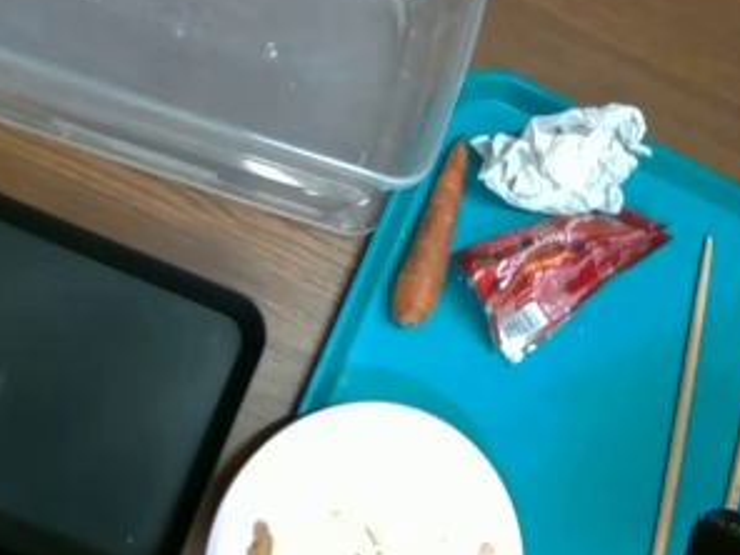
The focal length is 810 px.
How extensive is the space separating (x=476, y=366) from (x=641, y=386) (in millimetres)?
111

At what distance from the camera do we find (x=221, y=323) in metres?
0.48

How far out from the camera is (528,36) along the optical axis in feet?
1.85

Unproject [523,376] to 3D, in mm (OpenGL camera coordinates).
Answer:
(95, -61, -521)

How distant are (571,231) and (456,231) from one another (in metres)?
0.07

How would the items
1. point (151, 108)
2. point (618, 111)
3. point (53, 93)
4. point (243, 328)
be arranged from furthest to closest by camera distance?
point (618, 111) > point (243, 328) > point (53, 93) > point (151, 108)

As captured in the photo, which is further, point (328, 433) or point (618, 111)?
point (618, 111)

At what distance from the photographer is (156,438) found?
462 mm

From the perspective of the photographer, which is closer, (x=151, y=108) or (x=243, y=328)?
(x=151, y=108)

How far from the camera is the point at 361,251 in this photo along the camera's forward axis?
51.1 centimetres

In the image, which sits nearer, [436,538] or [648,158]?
[436,538]

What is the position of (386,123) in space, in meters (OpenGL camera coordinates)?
(0.009, 0.099, -0.521)

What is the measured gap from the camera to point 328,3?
52.6cm

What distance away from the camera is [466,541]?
49.0 centimetres

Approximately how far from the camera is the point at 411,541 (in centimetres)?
47.8

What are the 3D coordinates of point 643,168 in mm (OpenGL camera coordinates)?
(183, 74, -562)

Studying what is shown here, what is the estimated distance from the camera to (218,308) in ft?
1.58

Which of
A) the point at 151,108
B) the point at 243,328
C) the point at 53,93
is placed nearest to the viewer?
the point at 151,108

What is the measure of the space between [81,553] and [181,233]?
0.628ft

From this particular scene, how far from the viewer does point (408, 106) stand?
1.666 feet

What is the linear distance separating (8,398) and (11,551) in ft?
0.27

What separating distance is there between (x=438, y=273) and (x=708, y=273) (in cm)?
19.6

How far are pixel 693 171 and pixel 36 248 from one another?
1.393ft
